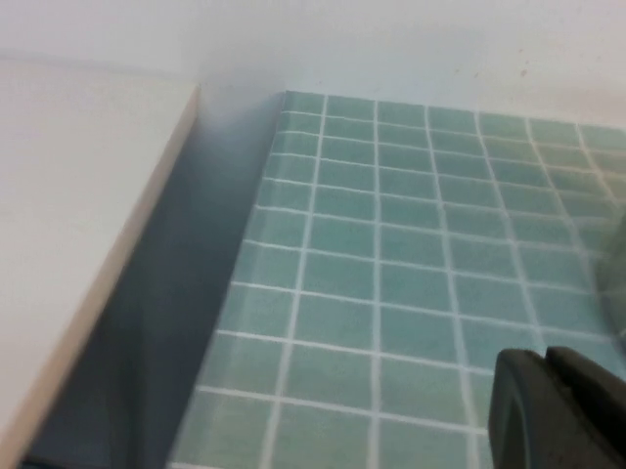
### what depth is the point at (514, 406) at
Somewhere near 9.9 cm.

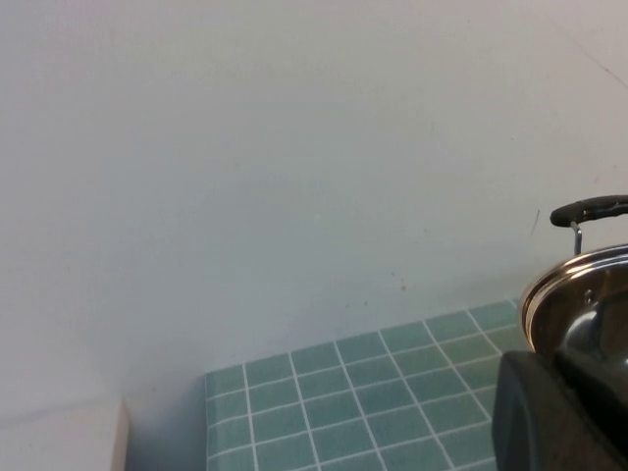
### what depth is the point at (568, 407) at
Somewhere near 8.8 cm.

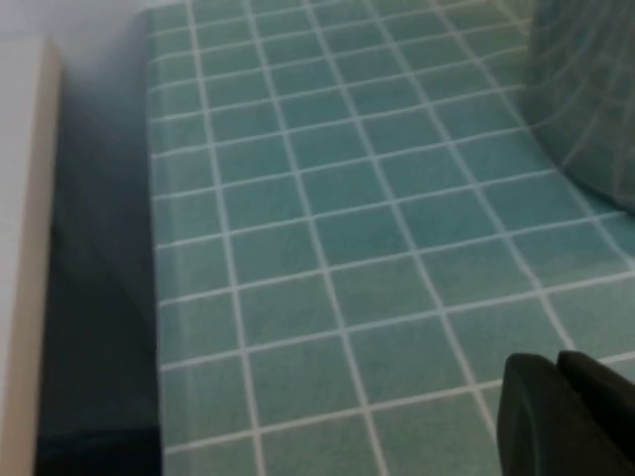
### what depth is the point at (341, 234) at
Somewhere near 34.4 cm.

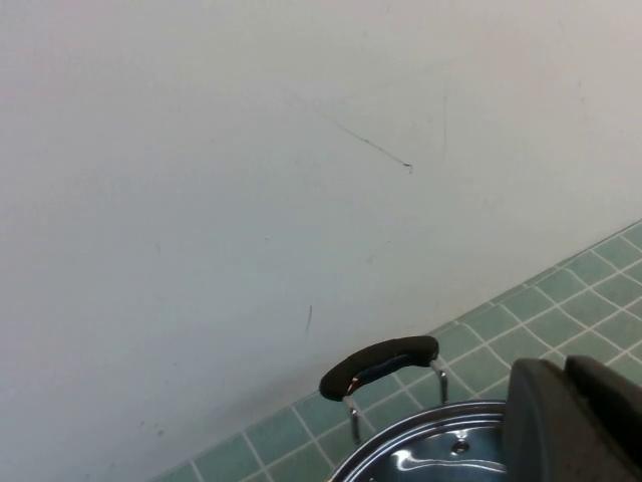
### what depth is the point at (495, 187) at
Somewhere near 56.4 cm.

